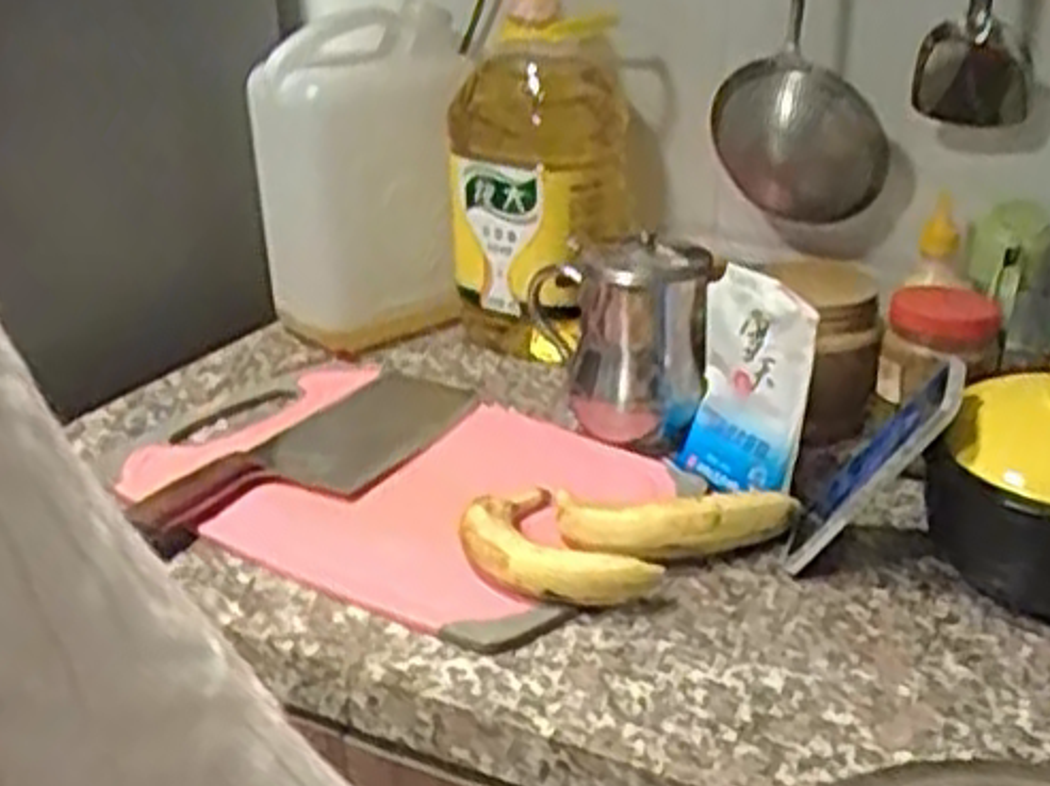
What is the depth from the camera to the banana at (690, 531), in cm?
88.9
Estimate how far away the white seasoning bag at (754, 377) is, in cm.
95.7
